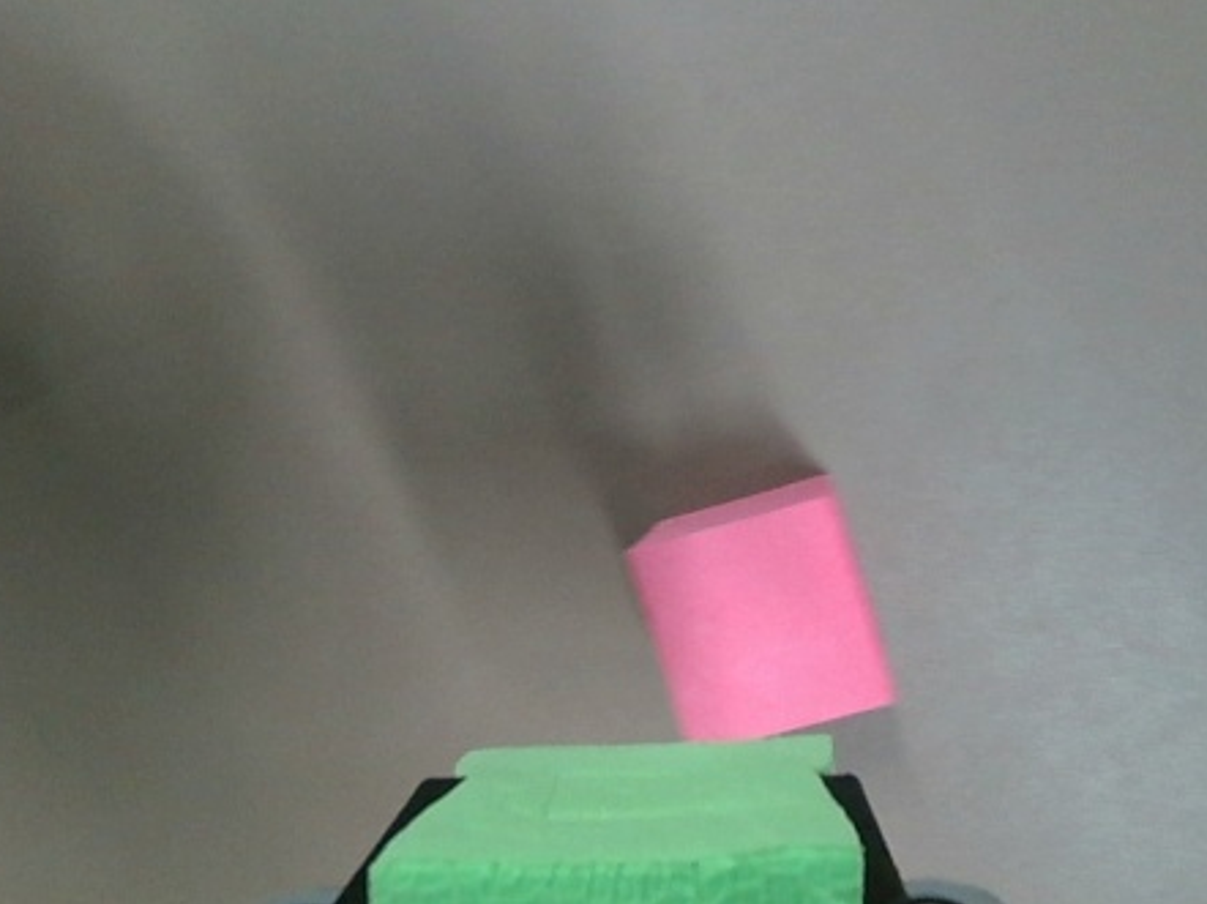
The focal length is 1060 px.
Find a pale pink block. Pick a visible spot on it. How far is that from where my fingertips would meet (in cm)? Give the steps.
Where the fingertips would meet: pixel (641, 818), depth ~ 16.4 cm
Pale pink block: pixel (749, 585), depth ~ 28.9 cm
Ahead = object depth - fingertip depth = 28.9 - 16.4 = 12.5 cm
Right of the fingertips ~ 2.1 cm
Down from the fingertips ~ -1.8 cm
Straight-line distance = sqrt(ahead**2 + right**2 + down**2) = sqrt(12.5**2 + 2.1**2 + (-1.8)**2) = 12.8 cm
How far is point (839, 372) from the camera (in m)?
0.343
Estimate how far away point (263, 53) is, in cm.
35.2
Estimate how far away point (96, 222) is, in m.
0.362
